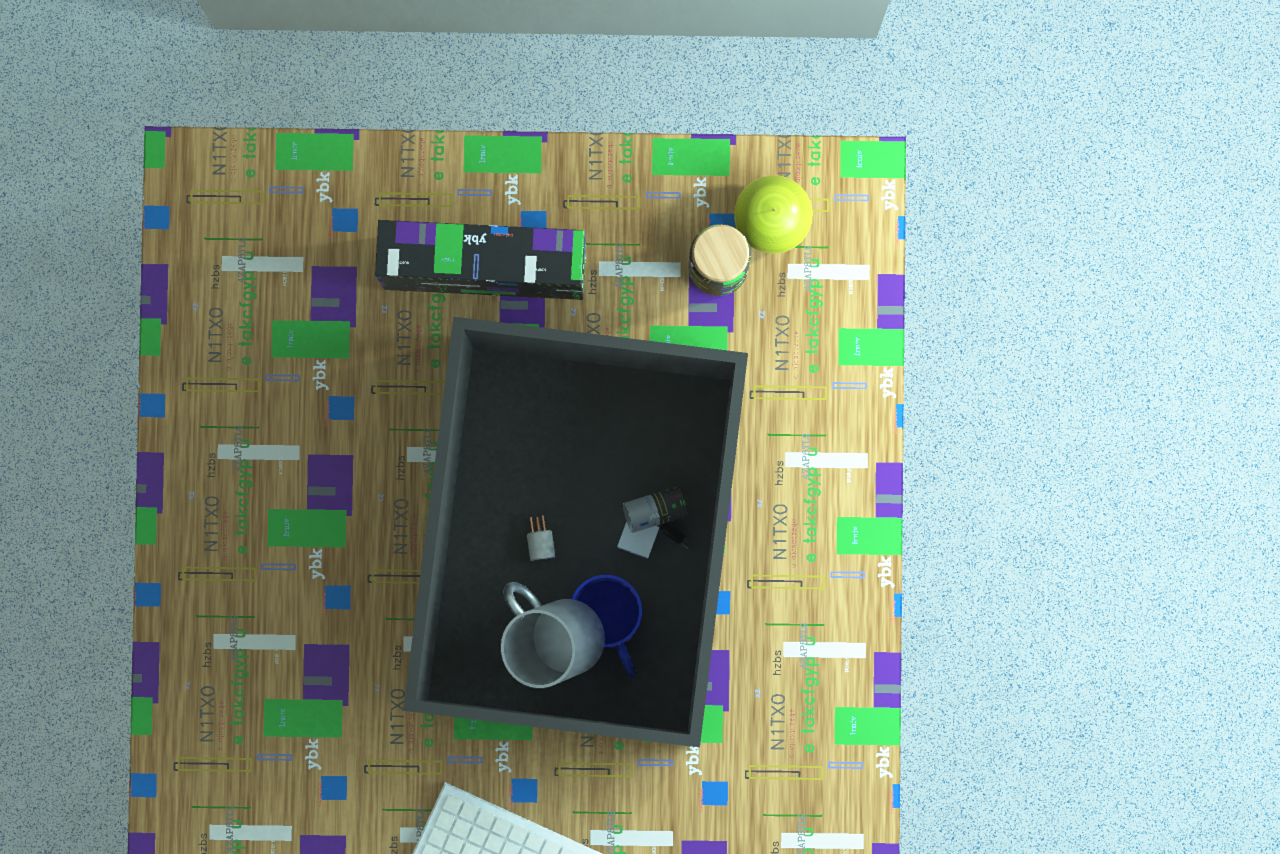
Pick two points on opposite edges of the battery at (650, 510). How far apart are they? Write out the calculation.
Physical span ≈ 6.3 cm
Endpoints: (626, 518), (684, 500)
Span in pixels = sqrt((684 - 626)^2 + (518 - 500)^2) = 61 px
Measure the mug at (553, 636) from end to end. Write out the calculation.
Physical span ≈ 10.6 cm
Endpoints: (503, 634), (604, 638)
Span in pixels = sqrt((604 - 503)^2 + (638 - 634)^2) = 101 px
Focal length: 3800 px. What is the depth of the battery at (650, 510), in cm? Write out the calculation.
Depth = focal length * physical span / span in pixels = 3800 * 6.3 / 61 = 392.5 cm
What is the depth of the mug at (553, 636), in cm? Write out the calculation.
Depth = focal length * physical span / span in pixels = 3800 * 10.6 / 101 = 398.8 cm
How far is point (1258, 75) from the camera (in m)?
4.80
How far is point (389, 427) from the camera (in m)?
4.05
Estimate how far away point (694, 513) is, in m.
4.04
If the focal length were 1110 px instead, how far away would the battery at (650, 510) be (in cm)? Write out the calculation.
Depth = focal length * physical span / span in pixels = 1110 * 6.3 / 61 = 114.6 cm
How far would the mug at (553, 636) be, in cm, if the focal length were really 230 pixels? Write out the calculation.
Depth = focal length * physical span / span in pixels = 230 * 10.6 / 101 = 24.1 cm
